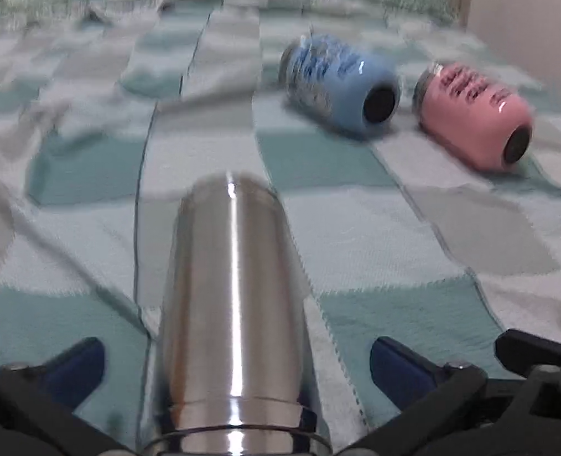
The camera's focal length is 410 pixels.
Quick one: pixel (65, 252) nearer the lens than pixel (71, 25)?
Yes

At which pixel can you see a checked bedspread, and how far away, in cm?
(380, 235), 27.2cm

